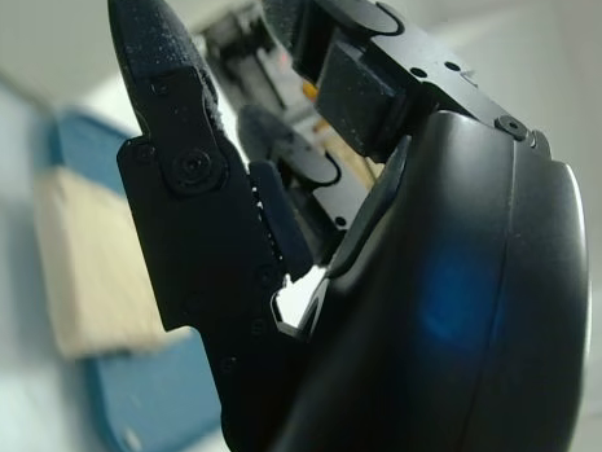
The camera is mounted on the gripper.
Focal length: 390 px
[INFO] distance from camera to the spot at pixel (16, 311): 19 cm.
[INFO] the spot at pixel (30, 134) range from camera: 24 cm.
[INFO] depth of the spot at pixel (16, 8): 20 cm.
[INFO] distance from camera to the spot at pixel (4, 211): 20 cm.
